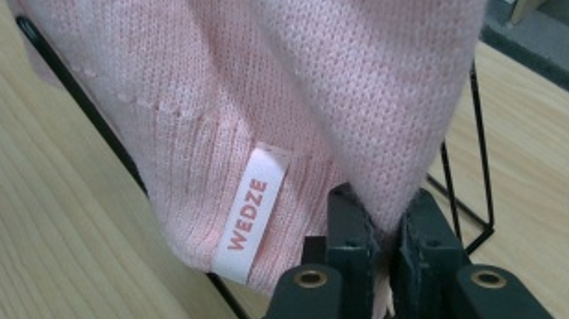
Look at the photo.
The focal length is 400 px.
[request] To put the pink cloth located at <309, 59> at the white label reading WEDZE, which way in the frame must it move? Answer with up or down.
[reply] Down
[request] The white label reading WEDZE is fixed. To meet it, should the pink cloth located at <309, 59> go farther from the camera or closer to the camera? Reply with one of those two words.
[reply] Farther
[request] Is the white label reading WEDZE wider than 1 inch across? Yes or no?
[reply] No
